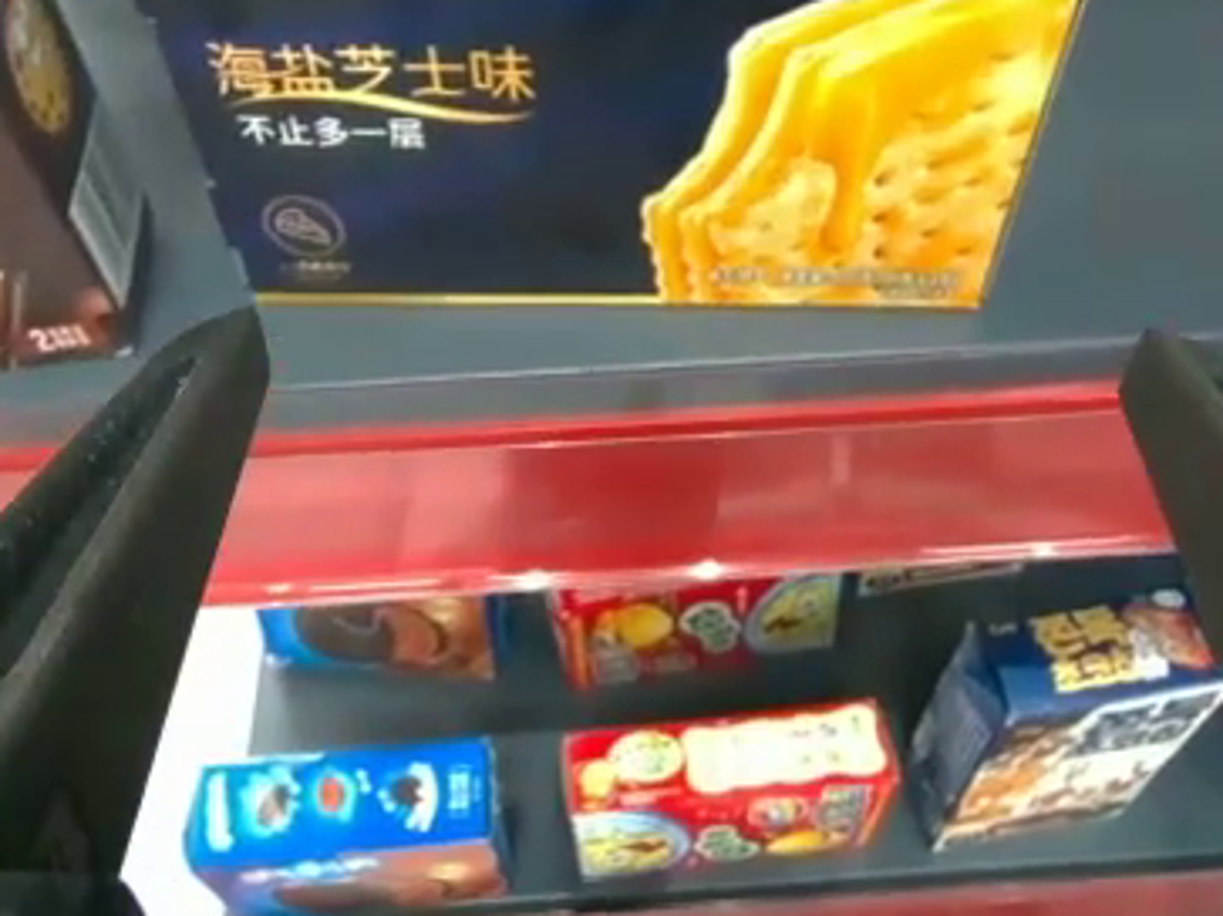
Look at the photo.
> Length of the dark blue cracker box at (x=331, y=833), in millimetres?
140
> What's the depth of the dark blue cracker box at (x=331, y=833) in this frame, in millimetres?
496
